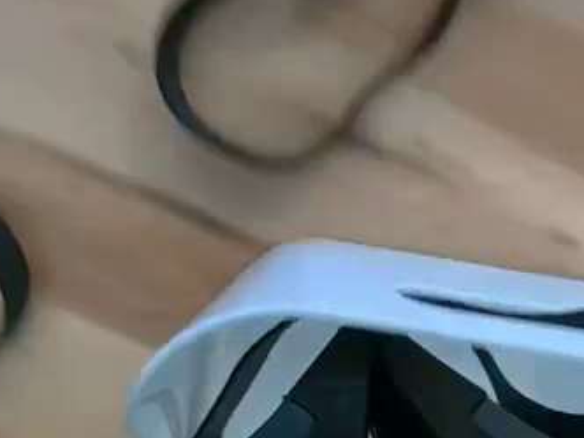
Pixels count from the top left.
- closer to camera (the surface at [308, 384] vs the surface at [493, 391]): the surface at [308, 384]
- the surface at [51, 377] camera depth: 170 mm
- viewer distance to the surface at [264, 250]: 160 mm
